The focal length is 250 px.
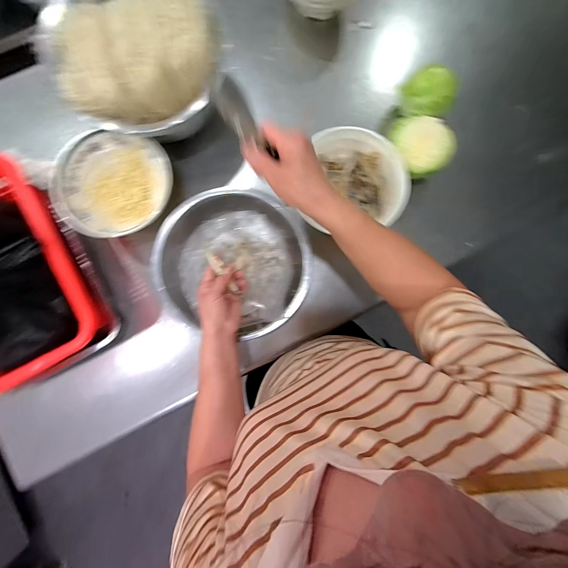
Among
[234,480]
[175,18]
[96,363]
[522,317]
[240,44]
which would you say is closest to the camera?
[234,480]

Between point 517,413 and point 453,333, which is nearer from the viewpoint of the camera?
point 517,413

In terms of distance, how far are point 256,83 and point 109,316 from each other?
60.7 centimetres

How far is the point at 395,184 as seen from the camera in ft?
1.633

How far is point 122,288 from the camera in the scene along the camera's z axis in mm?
553

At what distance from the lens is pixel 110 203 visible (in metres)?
0.531

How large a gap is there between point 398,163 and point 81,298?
25.17 inches

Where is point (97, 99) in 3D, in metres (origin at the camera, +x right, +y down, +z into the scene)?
(-0.332, -0.329, 0.448)

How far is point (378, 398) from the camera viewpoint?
0.253m

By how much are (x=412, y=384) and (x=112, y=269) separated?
1.979 feet

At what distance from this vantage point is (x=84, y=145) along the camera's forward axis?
0.508 meters

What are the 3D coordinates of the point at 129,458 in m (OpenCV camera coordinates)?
(-0.704, 0.792, 1.142)

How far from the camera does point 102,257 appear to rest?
1.791 ft

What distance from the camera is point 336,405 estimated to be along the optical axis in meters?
0.265

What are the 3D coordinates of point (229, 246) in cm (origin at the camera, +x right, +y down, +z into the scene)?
(-11.6, -7.9, 53.1)

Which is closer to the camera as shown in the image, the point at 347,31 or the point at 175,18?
the point at 175,18

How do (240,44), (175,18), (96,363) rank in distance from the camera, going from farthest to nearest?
(96,363), (240,44), (175,18)

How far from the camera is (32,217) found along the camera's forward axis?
42.7 centimetres

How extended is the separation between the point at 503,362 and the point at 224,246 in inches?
18.38

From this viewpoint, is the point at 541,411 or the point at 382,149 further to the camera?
the point at 382,149

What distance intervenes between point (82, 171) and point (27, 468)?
2.027 ft

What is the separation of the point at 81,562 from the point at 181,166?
1853 millimetres

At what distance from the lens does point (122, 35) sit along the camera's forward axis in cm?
43.2
